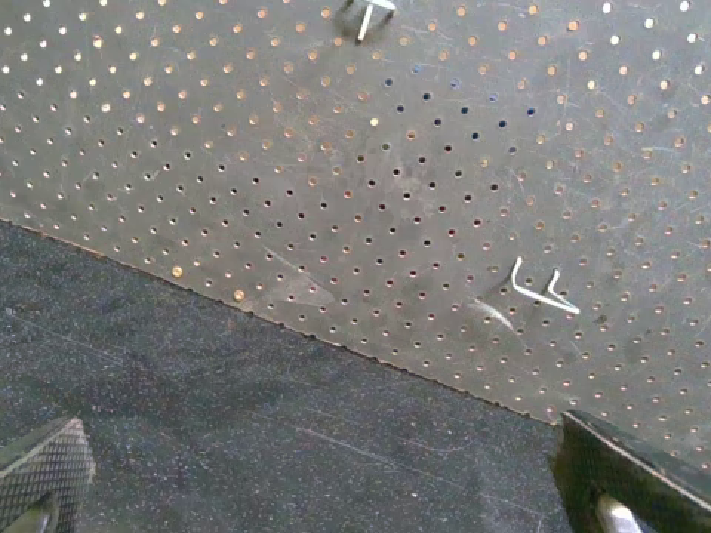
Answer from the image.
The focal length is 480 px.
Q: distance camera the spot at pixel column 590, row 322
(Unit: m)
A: 0.364
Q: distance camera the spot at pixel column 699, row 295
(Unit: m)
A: 0.350
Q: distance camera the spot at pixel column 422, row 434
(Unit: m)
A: 0.338
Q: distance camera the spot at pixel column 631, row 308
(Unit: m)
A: 0.357
